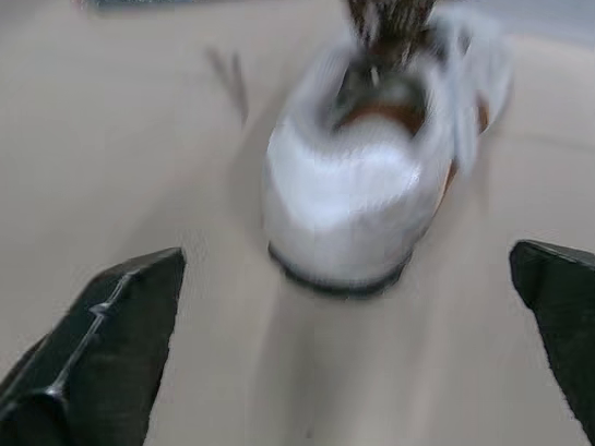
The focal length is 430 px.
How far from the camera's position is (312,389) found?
14.0 cm

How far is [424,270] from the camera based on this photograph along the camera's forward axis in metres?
0.16

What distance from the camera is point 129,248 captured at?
6.84 inches

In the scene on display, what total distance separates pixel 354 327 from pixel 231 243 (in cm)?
5.9

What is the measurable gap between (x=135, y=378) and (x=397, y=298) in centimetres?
10.5

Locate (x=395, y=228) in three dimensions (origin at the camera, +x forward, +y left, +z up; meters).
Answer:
(0.127, -0.029, -0.002)

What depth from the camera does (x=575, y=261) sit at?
7.7 centimetres

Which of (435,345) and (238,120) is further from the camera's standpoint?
(238,120)

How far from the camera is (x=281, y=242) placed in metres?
0.14

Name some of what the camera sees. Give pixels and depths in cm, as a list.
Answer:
- white shoe (373, 190): 12.1 cm

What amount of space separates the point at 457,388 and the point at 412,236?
5.2 cm

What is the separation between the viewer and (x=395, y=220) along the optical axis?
0.410 feet

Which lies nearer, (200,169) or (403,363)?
(403,363)

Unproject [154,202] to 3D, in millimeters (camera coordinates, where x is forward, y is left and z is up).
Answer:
(188, 62, 9)

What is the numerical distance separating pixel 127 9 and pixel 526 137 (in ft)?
0.84

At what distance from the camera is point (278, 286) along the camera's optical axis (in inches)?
6.40

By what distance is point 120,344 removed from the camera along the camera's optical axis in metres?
0.07

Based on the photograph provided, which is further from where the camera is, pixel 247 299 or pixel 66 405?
pixel 247 299
